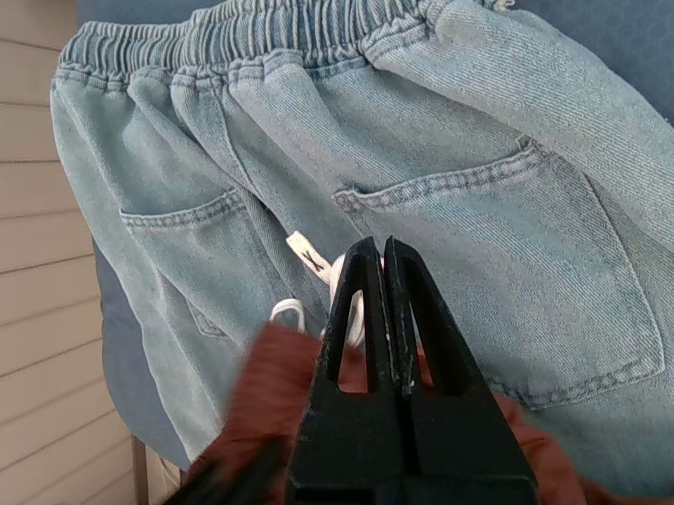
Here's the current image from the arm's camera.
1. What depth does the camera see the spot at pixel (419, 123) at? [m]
The depth is 0.219 m.
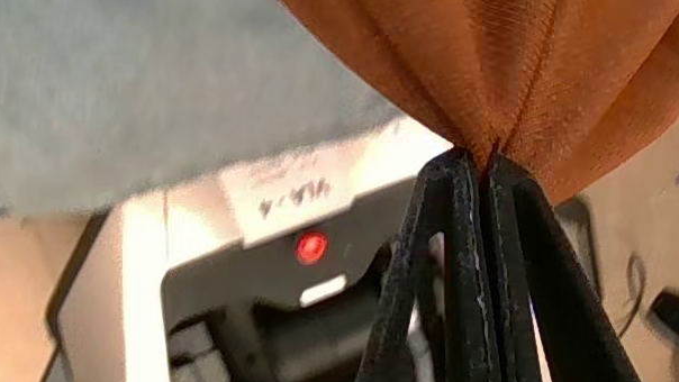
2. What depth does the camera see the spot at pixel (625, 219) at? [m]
The depth is 1.075 m.
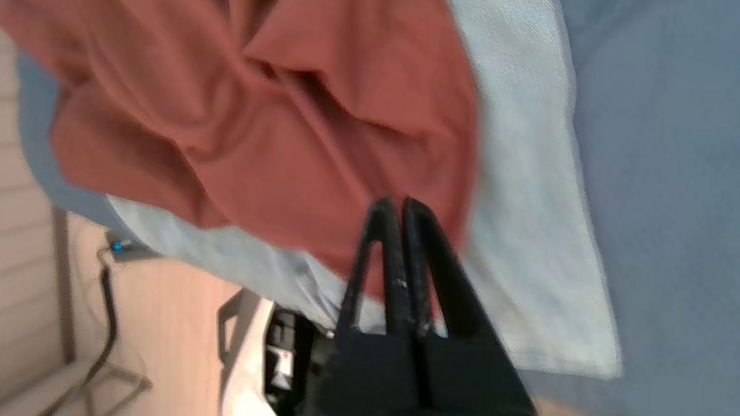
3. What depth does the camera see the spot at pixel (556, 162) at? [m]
The depth is 0.286 m.
